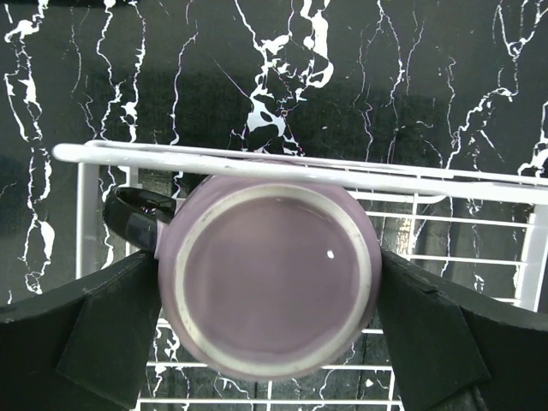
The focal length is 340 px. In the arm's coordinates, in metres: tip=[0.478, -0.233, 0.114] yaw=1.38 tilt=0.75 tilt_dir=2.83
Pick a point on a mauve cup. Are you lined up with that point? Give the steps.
Mauve cup: at (269, 276)
Where the gripper would land if lowered vertically: (271, 251)
Offset right in the image ≈ -0.004 m
Offset up in the image ≈ 0.000 m
Image right, in the arm's axes = (cos(yaw), sin(yaw)) = (cos(1.38), sin(1.38)) = (0.190, 0.982)
Image up, in the arm's axes = (-sin(yaw), cos(yaw)) = (-0.982, 0.190)
Move = offset right × image right + offset up × image up = -0.004 × (0.190, 0.982) + 0.000 × (-0.982, 0.190) = (-0.001, -0.004) m
Target = tip + move = (0.478, -0.233) + (-0.001, -0.004) = (0.477, -0.237) m
Length of the move = √((-0.001)² + (-0.004)²) = 0.004 m
Lined up (within 0.02 m)? 0.004 < 0.02, so yes
